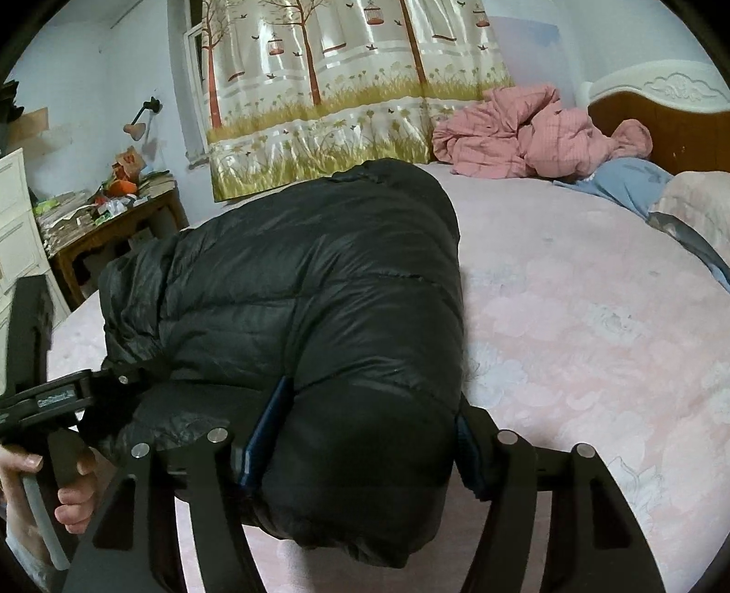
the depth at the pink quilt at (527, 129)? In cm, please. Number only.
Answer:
72.1
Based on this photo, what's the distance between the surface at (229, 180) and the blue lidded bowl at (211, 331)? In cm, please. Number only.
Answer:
no blue lidded bowl in view
